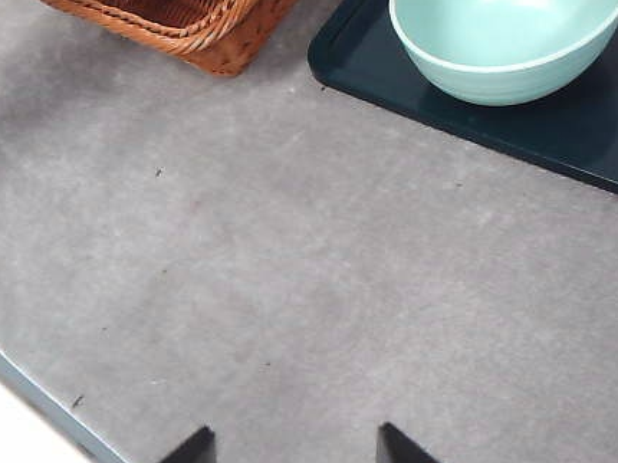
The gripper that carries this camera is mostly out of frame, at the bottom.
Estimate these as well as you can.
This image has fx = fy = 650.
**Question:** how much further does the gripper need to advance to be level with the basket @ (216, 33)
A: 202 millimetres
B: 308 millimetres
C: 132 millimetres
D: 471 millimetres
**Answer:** B

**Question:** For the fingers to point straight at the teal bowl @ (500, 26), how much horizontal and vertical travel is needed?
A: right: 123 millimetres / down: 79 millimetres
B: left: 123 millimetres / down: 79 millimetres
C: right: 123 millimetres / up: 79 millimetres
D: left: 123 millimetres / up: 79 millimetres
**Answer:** C

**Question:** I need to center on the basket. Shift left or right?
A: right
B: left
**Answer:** B

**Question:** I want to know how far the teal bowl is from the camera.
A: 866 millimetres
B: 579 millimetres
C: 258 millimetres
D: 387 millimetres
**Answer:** D

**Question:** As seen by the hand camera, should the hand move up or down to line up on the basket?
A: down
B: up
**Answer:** B

